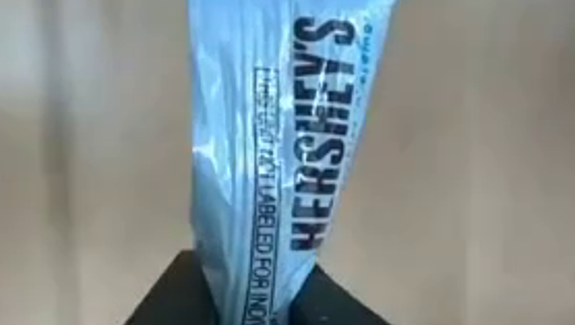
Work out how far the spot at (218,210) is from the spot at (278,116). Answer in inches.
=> 0.5 in
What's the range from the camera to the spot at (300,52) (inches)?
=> 3.3 in
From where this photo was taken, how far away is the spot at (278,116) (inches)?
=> 3.3 in
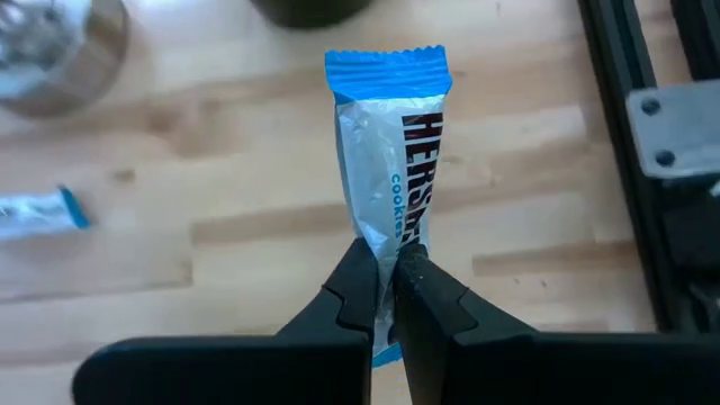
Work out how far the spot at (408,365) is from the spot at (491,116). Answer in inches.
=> 7.7 in
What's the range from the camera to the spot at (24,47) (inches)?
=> 9.9 in
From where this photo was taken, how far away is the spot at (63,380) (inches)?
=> 9.8 in
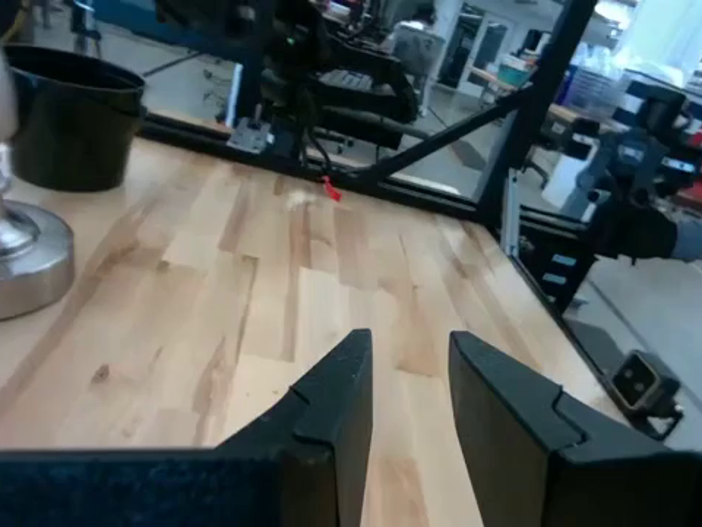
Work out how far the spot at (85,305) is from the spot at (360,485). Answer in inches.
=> 13.4 in
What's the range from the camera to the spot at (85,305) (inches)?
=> 14.1 in
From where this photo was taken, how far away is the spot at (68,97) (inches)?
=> 17.9 in
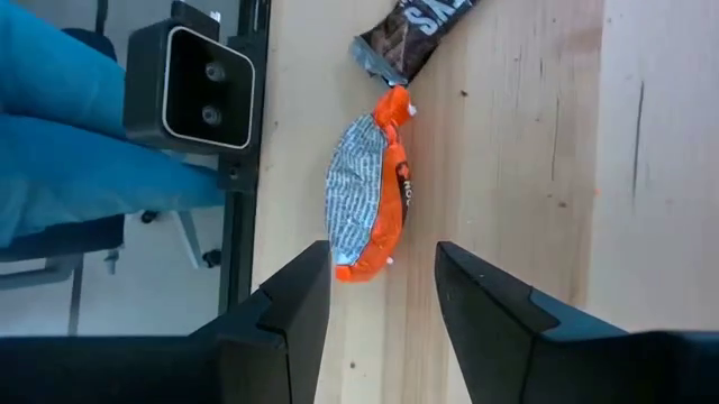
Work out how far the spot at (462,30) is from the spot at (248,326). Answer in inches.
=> 5.1 in
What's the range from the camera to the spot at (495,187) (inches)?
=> 5.2 in
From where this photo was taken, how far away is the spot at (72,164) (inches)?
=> 22.7 in
